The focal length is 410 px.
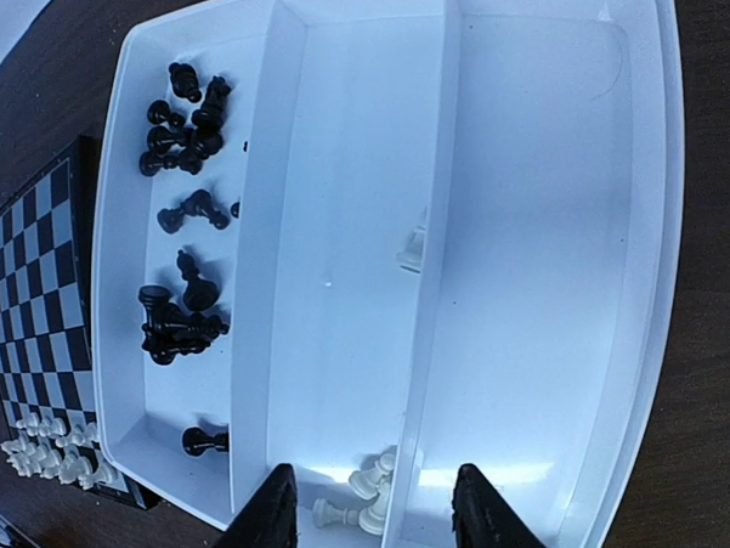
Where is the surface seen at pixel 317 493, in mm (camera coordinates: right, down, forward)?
(-25, 117, 198)

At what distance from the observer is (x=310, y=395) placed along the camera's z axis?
19.5cm

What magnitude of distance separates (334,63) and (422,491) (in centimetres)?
21.0

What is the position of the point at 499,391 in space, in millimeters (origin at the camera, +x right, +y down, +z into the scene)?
(57, 50, 163)

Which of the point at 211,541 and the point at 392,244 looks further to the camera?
the point at 211,541

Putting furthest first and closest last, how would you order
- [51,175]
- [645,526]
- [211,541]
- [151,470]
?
[51,175], [211,541], [151,470], [645,526]

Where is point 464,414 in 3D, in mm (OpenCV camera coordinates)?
(43, 61, 168)

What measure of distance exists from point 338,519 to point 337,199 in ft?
0.525

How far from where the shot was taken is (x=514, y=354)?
160 mm

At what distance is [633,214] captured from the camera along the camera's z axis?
0.135 metres

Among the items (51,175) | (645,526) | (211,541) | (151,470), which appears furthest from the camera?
(51,175)

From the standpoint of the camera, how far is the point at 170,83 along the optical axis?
220mm

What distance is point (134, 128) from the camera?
0.208m

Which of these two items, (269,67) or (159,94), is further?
(159,94)

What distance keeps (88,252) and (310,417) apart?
0.646ft

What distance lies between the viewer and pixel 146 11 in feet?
0.784

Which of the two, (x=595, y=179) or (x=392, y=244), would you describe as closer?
(x=595, y=179)

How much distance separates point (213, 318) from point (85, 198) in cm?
15.3

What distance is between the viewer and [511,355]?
0.160 meters

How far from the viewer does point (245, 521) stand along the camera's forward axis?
6.7cm

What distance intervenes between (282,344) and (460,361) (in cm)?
8.7

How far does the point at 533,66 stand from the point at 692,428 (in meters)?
0.175

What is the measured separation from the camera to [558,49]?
0.145 meters
